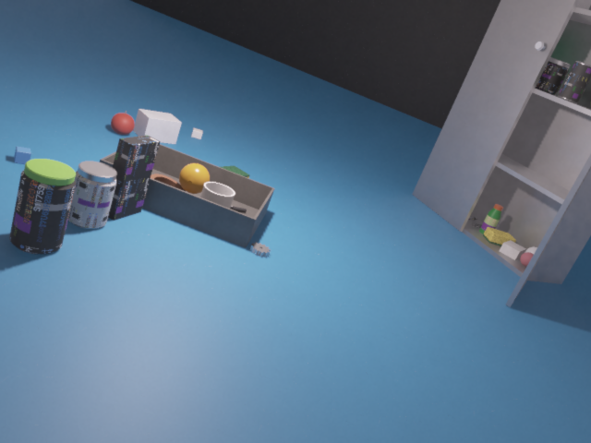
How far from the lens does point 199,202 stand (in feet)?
4.27

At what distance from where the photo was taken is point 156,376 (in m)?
0.83

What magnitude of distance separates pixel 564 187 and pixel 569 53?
470 millimetres

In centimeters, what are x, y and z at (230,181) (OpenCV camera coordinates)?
(-17.6, -10.9, 154.3)

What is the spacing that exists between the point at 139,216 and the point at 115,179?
0.12m

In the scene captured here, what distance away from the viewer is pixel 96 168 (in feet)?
3.71

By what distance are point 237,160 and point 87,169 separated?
83.0 cm

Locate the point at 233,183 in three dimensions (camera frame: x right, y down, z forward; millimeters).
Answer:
(-169, -104, 1544)

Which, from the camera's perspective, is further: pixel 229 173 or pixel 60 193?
pixel 229 173

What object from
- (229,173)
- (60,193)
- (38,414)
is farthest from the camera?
(229,173)

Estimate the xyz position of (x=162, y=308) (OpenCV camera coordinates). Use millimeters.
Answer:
(-230, 151, 991)

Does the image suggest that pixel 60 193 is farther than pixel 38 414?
Yes

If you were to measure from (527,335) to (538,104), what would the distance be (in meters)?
1.00

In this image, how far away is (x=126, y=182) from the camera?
1.19 m

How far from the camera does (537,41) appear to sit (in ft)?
5.99

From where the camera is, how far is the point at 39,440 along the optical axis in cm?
66.6

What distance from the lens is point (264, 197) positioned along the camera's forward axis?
1.54 m

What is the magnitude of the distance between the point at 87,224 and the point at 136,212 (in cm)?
15.8

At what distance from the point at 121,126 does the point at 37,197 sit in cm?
78.3

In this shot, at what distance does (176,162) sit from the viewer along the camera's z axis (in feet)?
5.07

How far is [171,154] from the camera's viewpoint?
1.54 meters

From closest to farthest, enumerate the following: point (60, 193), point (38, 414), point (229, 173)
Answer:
point (38, 414) → point (60, 193) → point (229, 173)
